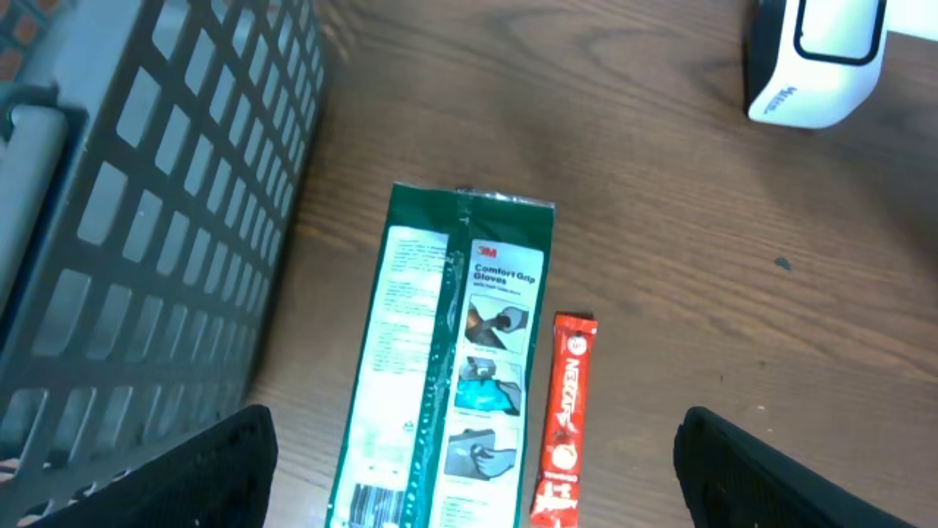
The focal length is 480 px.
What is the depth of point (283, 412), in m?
0.36
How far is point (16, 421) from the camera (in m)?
0.13
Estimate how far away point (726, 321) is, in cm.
39.5
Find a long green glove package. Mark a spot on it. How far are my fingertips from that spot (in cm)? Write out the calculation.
Where the fingertips would meet: pixel (467, 432), depth ≈ 9.5 cm
Long green glove package: pixel (431, 459), depth ≈ 34.2 cm
Forward = object depth − fingertip depth = 34.2 − 9.5 = 24.7 cm
Right of the fingertips ≈ -2.8 cm
Down from the fingertips ≈ 10.7 cm
Total distance = √(forward² + right² + down²) = √(24.7² + (-2.8)² + 10.7²) = 27.1 cm
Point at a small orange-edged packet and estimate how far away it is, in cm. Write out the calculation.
Pixel: (578, 351)
Opposite edges: (546, 419), (584, 423)
Apparent size = √((584 − 546)² + (423 − 419)²) = 38 px
Physical size ≈ 2.9 cm
Depth = focal length × physical size ÷ apparent size = 480 × 2.9 ÷ 38 = 36.6 cm
